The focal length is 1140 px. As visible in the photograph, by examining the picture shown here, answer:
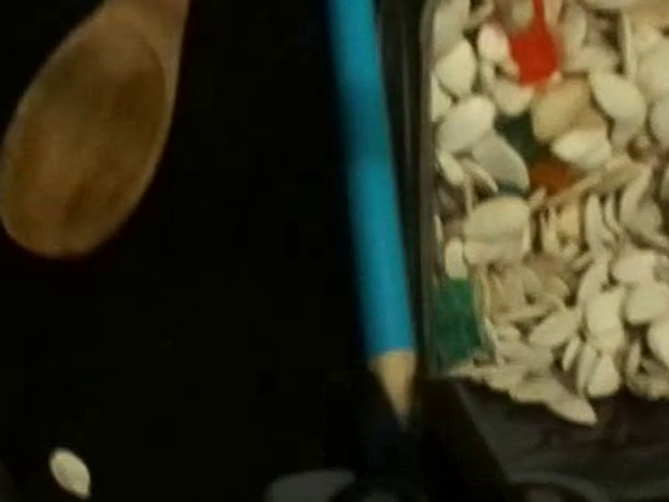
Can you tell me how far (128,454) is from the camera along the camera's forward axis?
0.413 m

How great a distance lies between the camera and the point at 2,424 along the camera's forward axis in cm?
40.2

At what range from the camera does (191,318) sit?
1.291 feet

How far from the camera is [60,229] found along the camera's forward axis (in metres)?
0.371

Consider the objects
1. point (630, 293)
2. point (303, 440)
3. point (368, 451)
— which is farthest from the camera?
point (303, 440)

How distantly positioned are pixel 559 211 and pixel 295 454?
133mm

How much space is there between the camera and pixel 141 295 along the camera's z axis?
388 millimetres

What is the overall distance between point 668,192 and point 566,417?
7.8cm

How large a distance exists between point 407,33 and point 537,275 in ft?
0.344

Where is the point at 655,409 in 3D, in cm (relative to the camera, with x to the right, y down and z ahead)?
(10.3, 5.2, 38.7)

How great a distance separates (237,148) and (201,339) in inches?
2.77

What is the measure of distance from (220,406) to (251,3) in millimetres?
143

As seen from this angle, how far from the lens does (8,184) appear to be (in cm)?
36.2

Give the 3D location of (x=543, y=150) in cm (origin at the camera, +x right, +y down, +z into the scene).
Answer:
(6.0, -2.9, 35.1)

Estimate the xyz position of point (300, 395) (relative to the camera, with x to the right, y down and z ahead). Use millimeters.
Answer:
(-13, 52, 411)

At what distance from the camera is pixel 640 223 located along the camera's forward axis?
0.376 m

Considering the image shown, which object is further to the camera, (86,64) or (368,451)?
(86,64)

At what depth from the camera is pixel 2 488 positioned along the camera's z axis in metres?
0.398

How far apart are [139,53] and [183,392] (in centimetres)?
12.4

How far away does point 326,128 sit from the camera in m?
0.372

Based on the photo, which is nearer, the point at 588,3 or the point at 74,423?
the point at 588,3

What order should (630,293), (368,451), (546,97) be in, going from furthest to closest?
(630,293), (546,97), (368,451)
